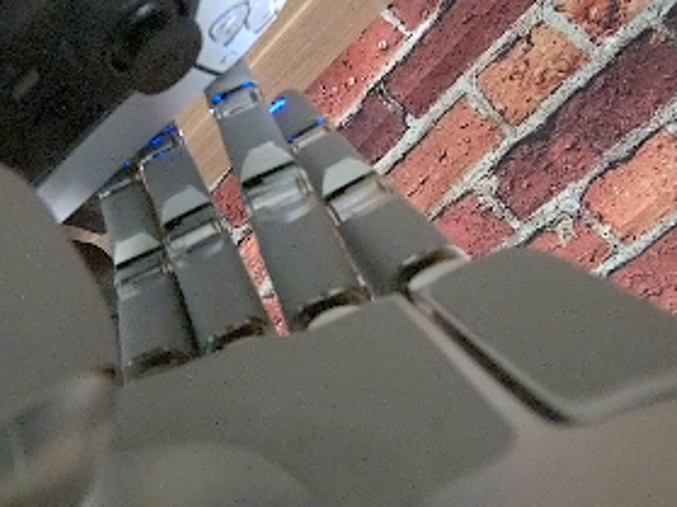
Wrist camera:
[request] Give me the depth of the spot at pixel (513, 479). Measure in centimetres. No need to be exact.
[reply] 6 cm.
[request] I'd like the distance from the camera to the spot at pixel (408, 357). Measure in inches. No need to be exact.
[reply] 3 in.
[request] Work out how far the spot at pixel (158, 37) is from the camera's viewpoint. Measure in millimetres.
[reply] 92 mm.
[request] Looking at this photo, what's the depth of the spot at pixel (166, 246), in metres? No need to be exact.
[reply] 0.11 m.
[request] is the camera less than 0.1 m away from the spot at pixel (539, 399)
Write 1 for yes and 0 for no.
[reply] 1
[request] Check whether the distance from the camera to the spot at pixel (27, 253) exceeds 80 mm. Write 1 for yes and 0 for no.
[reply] 0
